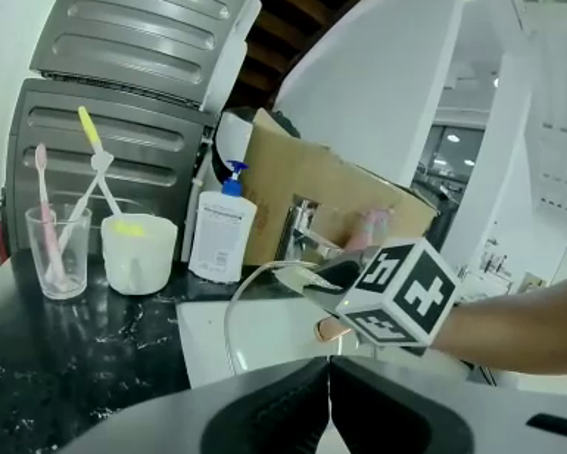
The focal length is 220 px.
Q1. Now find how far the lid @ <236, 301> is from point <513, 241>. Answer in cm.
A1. 651.1 cm.

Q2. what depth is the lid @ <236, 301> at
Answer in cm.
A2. 33.7 cm.

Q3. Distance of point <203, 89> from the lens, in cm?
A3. 54.5 cm.

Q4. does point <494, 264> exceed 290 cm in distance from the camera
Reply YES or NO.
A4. YES.

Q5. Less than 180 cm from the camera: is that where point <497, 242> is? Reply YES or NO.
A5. NO.

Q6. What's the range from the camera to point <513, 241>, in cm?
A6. 368.9 cm.

